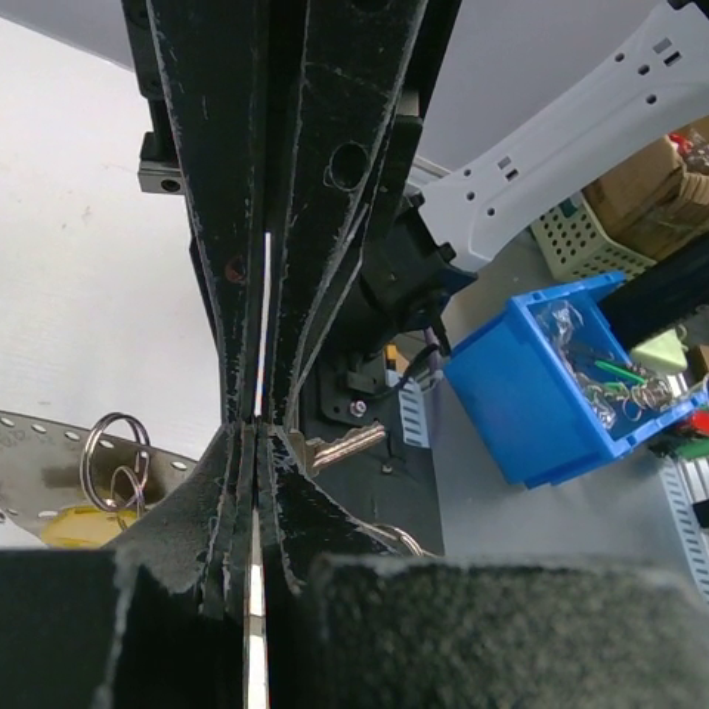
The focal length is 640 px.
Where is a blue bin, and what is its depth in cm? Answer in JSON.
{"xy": [542, 432], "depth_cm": 54.8}
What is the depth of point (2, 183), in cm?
49.7
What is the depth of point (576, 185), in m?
0.439
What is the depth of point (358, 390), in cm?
54.7
